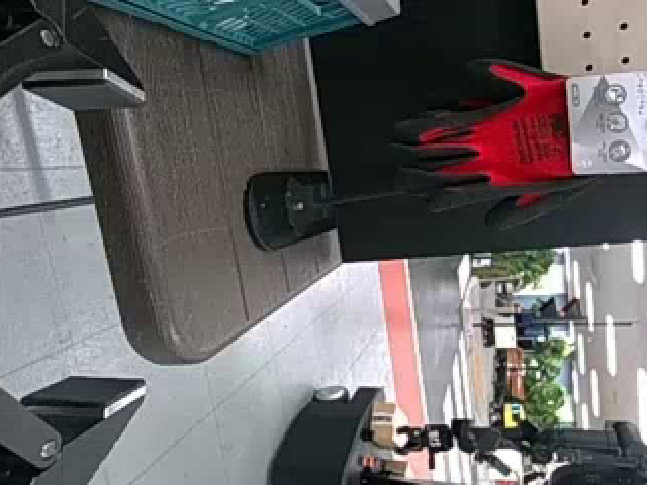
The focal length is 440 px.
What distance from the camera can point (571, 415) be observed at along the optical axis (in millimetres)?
3908

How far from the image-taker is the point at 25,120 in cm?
92.1

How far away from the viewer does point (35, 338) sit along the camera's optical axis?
90.8 centimetres

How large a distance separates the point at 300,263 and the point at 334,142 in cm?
17.3

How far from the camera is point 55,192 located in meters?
0.97

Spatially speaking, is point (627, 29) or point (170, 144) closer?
point (170, 144)

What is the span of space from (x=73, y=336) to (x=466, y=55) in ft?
3.14

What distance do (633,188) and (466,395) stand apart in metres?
3.74

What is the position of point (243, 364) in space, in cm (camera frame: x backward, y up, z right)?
(-151.6, -41.8, -27.1)

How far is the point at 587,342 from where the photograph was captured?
147.07 inches

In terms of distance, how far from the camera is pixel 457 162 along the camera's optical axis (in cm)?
36.0

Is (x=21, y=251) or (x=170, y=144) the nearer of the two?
(x=170, y=144)

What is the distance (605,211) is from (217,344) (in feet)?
1.47

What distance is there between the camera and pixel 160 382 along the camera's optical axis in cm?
118.5

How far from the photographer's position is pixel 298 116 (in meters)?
0.53

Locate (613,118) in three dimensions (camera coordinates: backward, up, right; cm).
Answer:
(-32.1, 9.5, 22.1)

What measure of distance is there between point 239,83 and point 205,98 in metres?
0.06

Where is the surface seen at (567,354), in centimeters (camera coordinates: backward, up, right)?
(-382.6, -100.9, 218.8)

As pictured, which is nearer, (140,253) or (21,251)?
(140,253)

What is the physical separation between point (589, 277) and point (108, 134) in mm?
4148

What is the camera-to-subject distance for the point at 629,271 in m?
3.50

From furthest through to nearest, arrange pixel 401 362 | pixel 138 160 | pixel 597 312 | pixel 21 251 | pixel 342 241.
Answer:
pixel 597 312 > pixel 401 362 > pixel 21 251 > pixel 342 241 > pixel 138 160

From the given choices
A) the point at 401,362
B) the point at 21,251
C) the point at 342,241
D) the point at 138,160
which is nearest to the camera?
the point at 138,160
